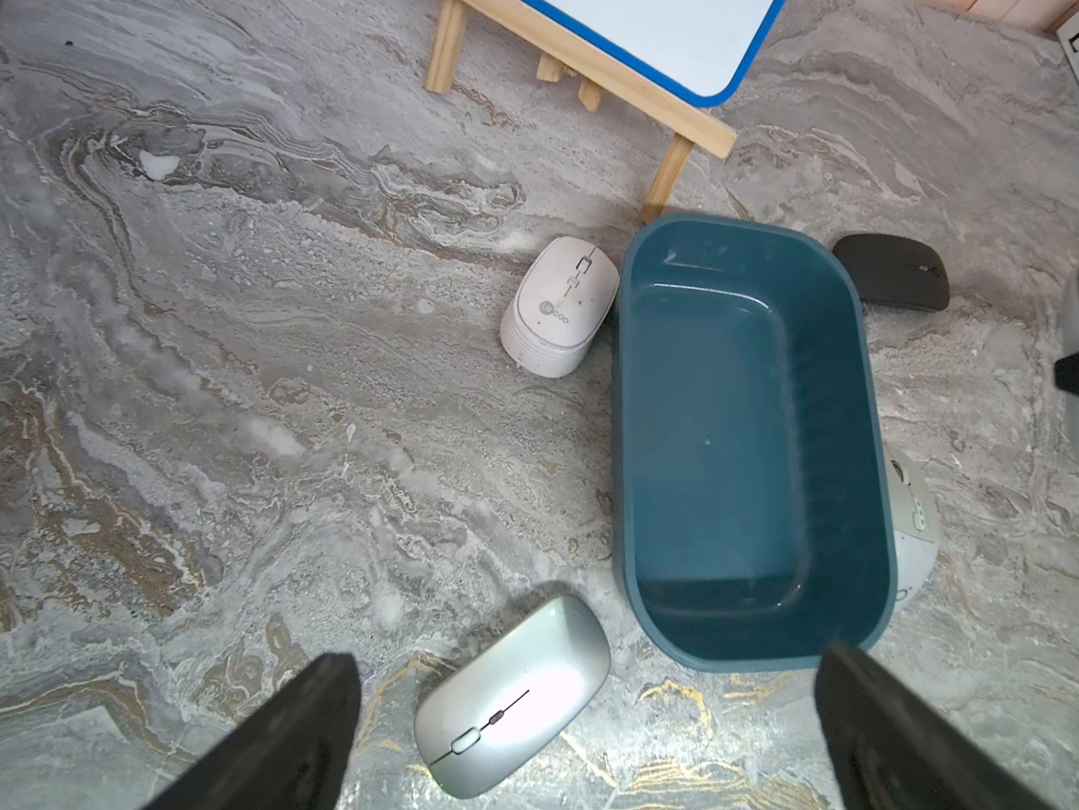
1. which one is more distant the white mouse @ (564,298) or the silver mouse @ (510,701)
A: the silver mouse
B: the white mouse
B
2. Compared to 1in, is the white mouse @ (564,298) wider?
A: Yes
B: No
A
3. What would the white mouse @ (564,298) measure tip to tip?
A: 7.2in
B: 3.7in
B
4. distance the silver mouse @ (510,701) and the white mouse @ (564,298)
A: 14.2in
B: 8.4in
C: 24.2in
B
